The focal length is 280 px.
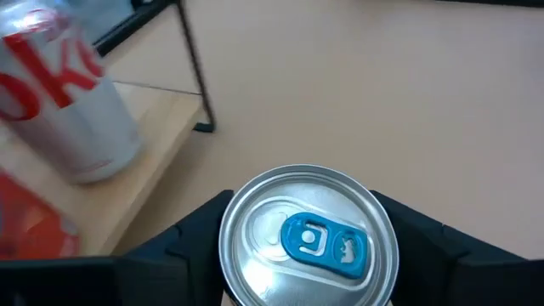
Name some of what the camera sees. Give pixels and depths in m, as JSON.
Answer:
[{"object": "silver can", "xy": [73, 93], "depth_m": 0.156}]

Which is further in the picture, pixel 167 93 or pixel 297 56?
pixel 297 56

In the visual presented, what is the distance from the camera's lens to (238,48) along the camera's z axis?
0.44m

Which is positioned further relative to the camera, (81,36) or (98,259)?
(81,36)

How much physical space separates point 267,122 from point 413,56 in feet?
0.85

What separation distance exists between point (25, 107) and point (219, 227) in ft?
0.47

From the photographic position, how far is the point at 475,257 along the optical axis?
0.06m

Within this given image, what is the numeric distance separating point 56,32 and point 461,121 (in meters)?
0.38

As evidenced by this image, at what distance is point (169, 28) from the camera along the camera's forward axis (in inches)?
19.55

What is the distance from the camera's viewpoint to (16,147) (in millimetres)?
238

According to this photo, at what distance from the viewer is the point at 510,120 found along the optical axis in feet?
1.05

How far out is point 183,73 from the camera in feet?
1.31

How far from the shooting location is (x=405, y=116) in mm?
329

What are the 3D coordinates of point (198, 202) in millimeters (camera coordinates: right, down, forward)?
(-71, 44, 259)

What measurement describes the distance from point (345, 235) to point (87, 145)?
17.7 cm

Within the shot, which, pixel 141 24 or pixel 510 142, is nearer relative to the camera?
pixel 510 142

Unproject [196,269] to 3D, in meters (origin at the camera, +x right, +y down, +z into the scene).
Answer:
(-0.018, 0.026, 0.063)

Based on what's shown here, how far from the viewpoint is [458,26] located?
472 millimetres
